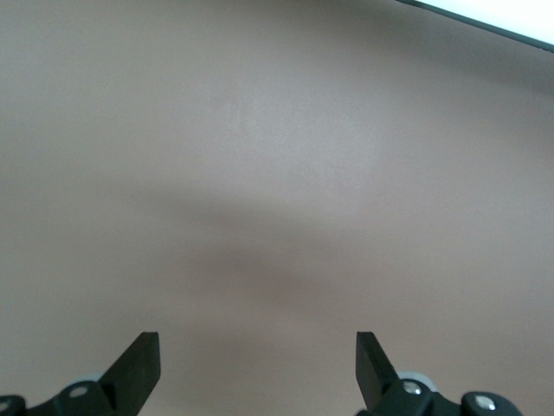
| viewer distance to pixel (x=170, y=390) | 50.4 cm |
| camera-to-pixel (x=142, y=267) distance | 47.8 cm |
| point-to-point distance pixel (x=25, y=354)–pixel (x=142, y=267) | 23.4 cm |
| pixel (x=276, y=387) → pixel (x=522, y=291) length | 38.2 cm |
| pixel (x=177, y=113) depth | 43.2 cm |
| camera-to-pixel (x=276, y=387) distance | 50.1 cm |
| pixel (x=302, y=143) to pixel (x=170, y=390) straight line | 41.5 cm |
